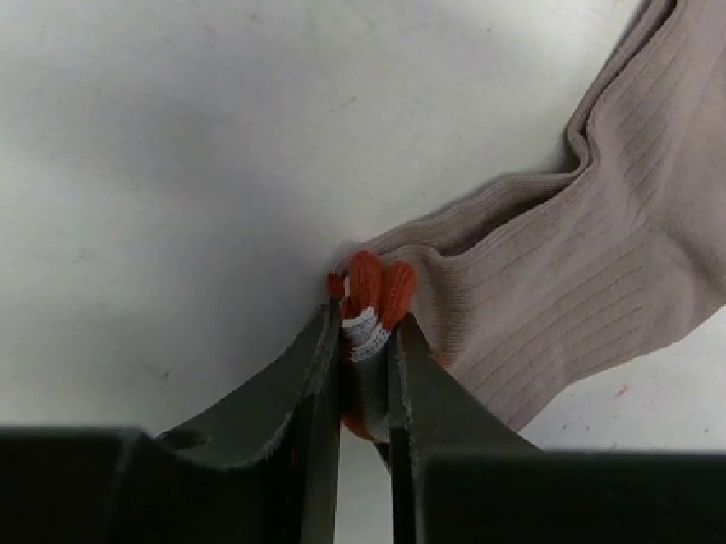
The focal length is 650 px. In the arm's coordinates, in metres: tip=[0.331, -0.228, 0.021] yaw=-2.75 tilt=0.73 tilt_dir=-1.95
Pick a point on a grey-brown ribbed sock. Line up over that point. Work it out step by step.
Grey-brown ribbed sock: pixel (559, 275)
Where the gripper would land: (369, 322)
Offset right in the image: about 0.064 m
Offset up in the image: about -0.004 m
Image right, in the arm's axes = (cos(yaw), sin(yaw)) = (cos(-2.75), sin(-2.75)) = (-0.924, -0.382)
Image up, in the arm's axes = (-sin(yaw), cos(yaw)) = (0.382, -0.924)
Move = offset right * image right + offset up * image up = 0.064 * (-0.924, -0.382) + (-0.004) * (0.382, -0.924) = (-0.061, -0.021) m
Target = tip + move = (0.331, -0.228) + (-0.061, -0.021) = (0.270, -0.249) m
Distance to move = sqrt((-0.061)^2 + (-0.021)^2) = 0.065 m
Lined up to begin with (within 0.02 m)? 0.065 >= 0.02, so no
